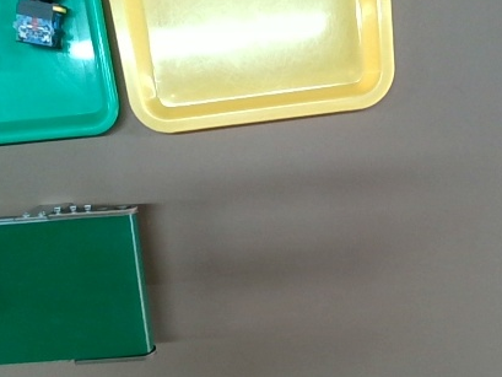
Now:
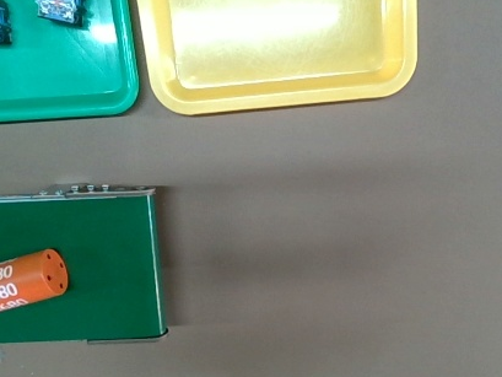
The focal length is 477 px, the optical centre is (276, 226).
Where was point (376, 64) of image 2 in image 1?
[354, 76]
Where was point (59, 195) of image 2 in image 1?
[41, 217]
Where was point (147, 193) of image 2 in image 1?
[130, 212]
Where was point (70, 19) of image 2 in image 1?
[48, 42]
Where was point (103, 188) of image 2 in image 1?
[86, 208]
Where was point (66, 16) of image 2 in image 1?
[44, 40]
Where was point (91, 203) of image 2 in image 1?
[72, 223]
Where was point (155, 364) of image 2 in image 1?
out of view
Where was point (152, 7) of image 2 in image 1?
[129, 28]
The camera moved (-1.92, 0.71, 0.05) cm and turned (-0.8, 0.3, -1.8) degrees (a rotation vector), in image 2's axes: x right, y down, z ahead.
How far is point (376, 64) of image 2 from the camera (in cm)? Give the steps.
Match in image 1: (354, 76)
Lens distortion: small
Without the rotation = (354, 76) rotated by (0.8, -0.3, 1.8) degrees = (357, 71)
Disparity in x = 357 - 376 = -19 px
Pixels from centre = 357 - 276 = 81 px
Depth = (focal length * move right - pixels from centre * move ahead) / disparity = (477 * (-1.92) - 81 * 0.05) / (-19) = (-915.84 - 4.05) / (-19) = -919.89 / (-19) = 48.4 cm
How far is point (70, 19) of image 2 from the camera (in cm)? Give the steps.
Match in image 1: (48, 42)
Lens distortion: small
Without the rotation = (48, 42) rotated by (0.8, -0.3, 1.8) degrees = (50, 27)
Disparity in x = 50 - 70 = -20 px
Pixels from centre = 50 - 276 = -226 px
Depth = (focal length * move right - pixels from centre * move ahead) / disparity = (477 * (-1.92) - (-226) * 0.05) / (-20) = (-915.84 - (-11.3)) / (-20) = -904.54 / (-20) = 45.2 cm
